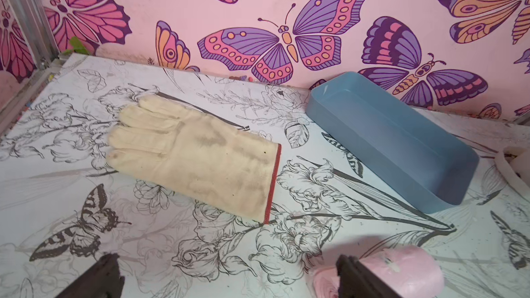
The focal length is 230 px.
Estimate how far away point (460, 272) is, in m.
0.29
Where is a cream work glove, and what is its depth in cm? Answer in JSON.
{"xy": [177, 148], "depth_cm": 31.4}
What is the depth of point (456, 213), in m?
0.35
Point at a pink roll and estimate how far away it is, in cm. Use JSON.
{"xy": [403, 266], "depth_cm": 23.2}
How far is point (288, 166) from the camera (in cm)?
35.2
